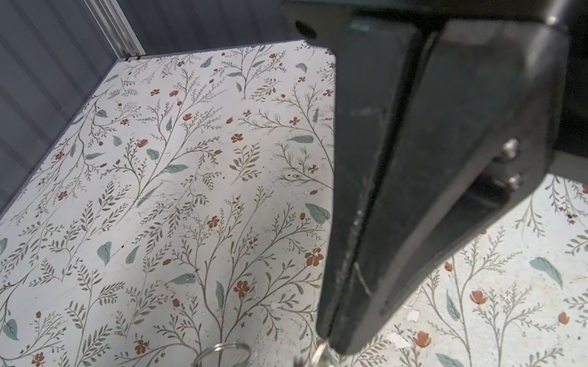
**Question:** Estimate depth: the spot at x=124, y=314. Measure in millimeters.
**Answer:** Roughly 335 mm

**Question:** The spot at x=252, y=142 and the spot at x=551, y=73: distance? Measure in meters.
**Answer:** Roughly 0.403 m

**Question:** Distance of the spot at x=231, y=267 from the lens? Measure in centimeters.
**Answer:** Roughly 34.2 cm

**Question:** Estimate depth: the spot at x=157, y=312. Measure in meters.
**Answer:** Roughly 0.328 m

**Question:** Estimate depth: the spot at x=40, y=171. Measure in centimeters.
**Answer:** Roughly 52.1 cm

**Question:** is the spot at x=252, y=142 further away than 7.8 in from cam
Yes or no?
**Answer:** Yes

